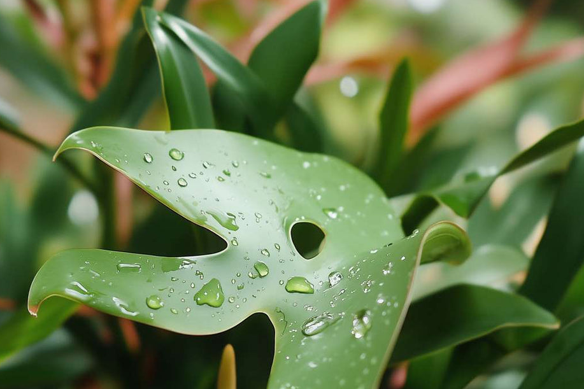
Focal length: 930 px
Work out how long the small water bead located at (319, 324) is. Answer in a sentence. From one end to the other, the small water bead located at (319, 324) is roughly 12mm.
